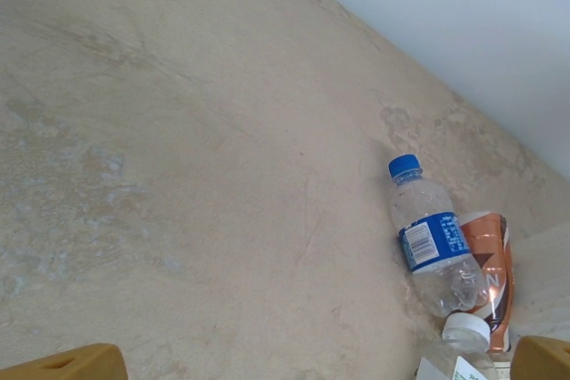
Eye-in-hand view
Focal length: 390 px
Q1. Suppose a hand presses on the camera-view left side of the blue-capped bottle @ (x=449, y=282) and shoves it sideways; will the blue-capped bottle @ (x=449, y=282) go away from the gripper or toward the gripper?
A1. away from the gripper

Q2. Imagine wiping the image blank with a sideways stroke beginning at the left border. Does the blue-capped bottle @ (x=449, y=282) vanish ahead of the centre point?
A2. no

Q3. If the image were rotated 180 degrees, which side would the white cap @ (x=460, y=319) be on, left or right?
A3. left

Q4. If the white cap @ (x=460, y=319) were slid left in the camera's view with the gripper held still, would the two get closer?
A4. yes

